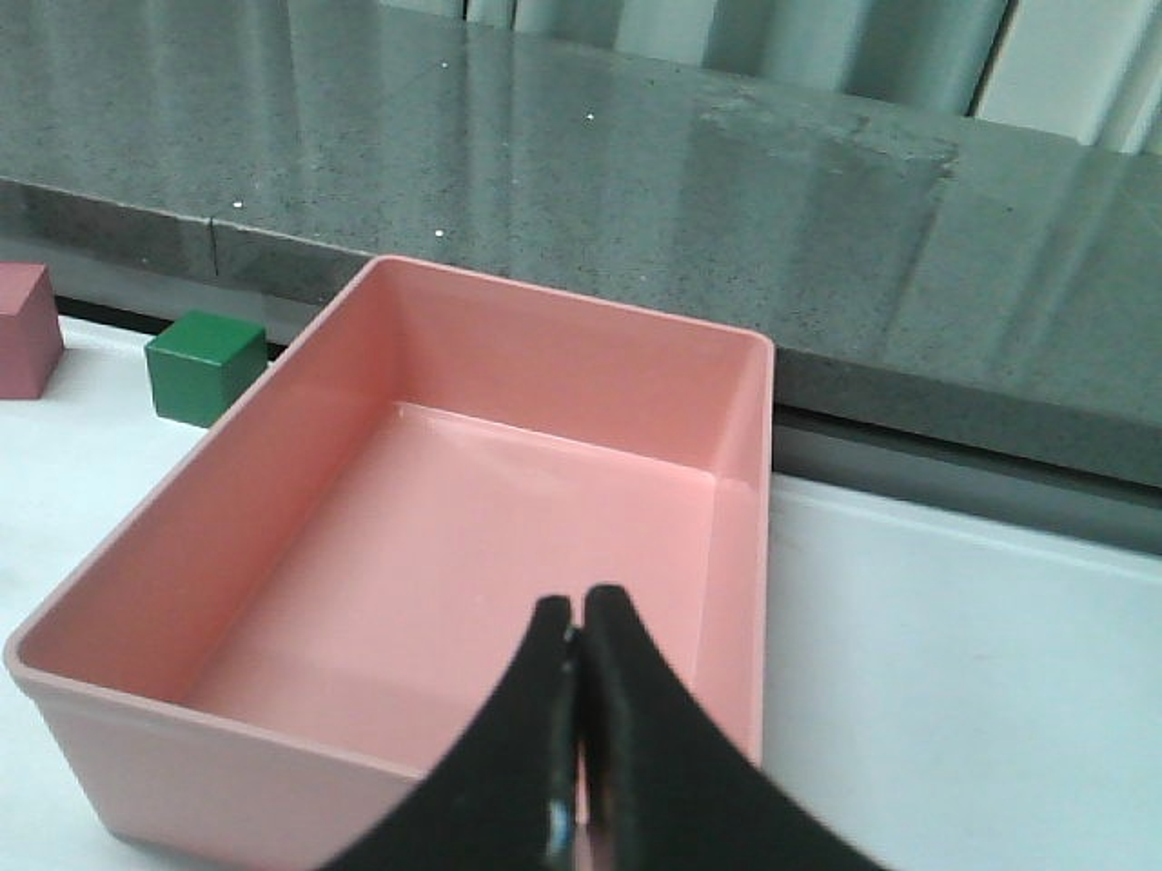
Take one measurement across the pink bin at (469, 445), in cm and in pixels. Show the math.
Real size: about 25.1 cm
Opposite edges: (91, 555), (764, 578)
Size in the image = sqrt((764 - 91)^2 + (578 - 555)^2) = 673 px
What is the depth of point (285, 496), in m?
0.452
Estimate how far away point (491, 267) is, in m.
0.555
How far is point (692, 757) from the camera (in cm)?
7.5
